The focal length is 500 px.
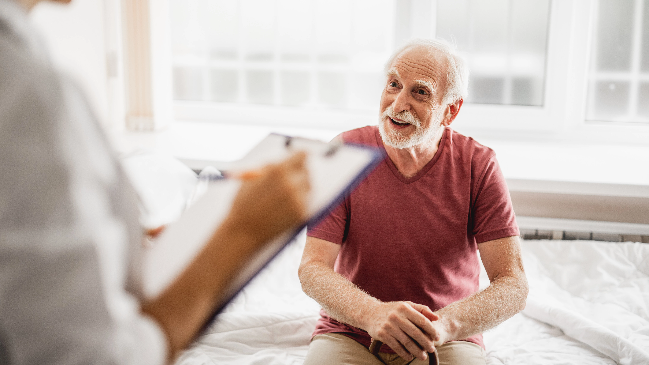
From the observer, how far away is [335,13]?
2.52 metres

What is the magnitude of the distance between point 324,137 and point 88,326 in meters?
1.99

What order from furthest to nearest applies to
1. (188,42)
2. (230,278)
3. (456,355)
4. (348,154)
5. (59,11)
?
1. (188,42)
2. (59,11)
3. (456,355)
4. (348,154)
5. (230,278)

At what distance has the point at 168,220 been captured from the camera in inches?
69.3

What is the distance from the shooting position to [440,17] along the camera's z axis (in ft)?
7.96

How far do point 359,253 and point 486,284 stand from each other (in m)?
0.64

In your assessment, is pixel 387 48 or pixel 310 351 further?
pixel 387 48

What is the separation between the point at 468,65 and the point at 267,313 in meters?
1.62

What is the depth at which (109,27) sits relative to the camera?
2.40 meters

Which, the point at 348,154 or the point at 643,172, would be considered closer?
the point at 348,154

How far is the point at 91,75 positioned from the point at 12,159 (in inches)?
87.5

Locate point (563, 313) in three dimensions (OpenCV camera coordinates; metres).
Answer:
(0.72, 0.39, 1.50)

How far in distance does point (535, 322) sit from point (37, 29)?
5.24 feet

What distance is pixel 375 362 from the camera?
123 cm

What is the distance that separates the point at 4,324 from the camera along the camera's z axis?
0.34m

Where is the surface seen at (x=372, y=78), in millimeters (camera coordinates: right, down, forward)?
(249, -537, 2564)

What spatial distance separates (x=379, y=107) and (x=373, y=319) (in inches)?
49.8

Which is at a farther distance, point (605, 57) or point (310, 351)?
point (605, 57)

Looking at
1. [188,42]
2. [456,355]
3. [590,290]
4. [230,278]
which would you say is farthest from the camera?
[188,42]

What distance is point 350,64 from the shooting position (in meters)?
2.55

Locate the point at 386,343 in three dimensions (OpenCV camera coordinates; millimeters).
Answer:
(136, 352, 1089)

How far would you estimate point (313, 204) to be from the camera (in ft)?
1.66

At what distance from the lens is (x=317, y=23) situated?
2537 mm
